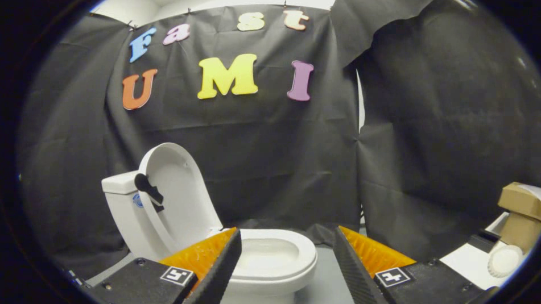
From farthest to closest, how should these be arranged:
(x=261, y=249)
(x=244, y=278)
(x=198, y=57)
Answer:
(x=198, y=57) → (x=261, y=249) → (x=244, y=278)

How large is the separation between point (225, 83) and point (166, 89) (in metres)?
0.44

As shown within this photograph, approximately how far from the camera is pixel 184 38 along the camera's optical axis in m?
1.00

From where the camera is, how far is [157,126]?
3.601ft

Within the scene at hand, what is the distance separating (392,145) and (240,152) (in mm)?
897

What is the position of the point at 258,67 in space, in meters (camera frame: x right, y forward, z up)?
(-0.094, 1.090, 0.637)

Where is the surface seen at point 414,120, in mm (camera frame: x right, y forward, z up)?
(572, 556, 155)

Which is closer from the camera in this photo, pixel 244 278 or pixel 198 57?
pixel 244 278

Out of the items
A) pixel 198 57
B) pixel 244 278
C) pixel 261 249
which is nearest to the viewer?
pixel 244 278

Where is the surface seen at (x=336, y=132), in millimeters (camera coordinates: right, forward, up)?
(423, 1128, 151)

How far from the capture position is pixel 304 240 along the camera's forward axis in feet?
1.91

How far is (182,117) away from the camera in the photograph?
1.11 meters

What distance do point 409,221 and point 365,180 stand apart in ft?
1.46

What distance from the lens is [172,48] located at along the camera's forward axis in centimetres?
100.2

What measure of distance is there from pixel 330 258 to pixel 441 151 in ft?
3.18

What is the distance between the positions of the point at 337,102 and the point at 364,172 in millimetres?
542

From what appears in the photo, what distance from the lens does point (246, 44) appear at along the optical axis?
1.05 m

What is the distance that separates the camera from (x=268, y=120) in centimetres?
115.5

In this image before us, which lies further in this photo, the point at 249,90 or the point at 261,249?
the point at 249,90

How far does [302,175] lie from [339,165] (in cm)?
26.6

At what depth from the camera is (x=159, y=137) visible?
1.11 meters

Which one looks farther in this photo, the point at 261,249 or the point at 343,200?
the point at 343,200

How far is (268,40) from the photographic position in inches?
41.41
